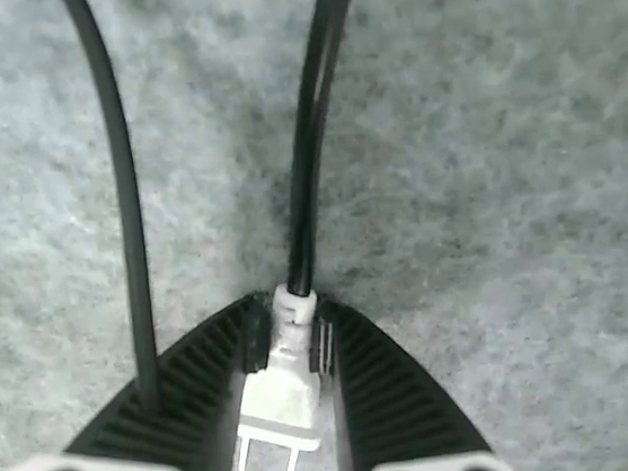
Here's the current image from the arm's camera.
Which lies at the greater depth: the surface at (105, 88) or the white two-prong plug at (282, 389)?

The white two-prong plug at (282, 389).

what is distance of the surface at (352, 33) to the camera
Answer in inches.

3.4 in.

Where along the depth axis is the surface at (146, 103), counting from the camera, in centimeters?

9.3 cm.

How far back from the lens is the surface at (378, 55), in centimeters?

8.7 cm.

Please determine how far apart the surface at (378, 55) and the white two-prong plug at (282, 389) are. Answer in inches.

3.0 in.

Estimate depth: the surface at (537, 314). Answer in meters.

0.114 m.

